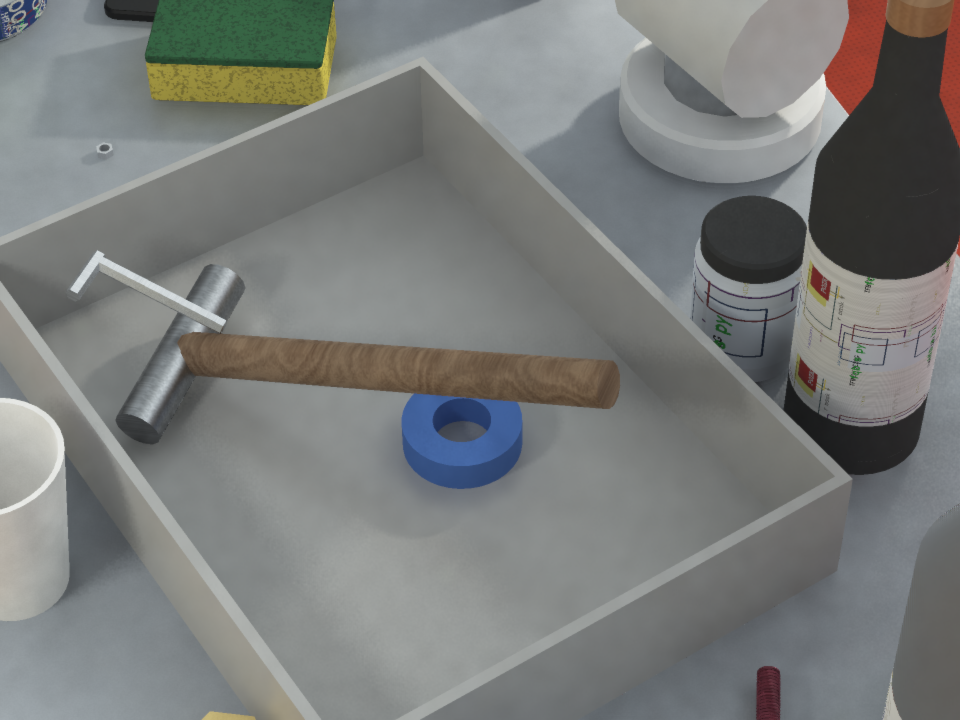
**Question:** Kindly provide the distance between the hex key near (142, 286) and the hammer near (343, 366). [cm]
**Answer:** 13

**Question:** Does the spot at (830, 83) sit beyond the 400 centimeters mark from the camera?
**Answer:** No

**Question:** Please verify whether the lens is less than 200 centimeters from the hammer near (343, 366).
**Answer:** Yes

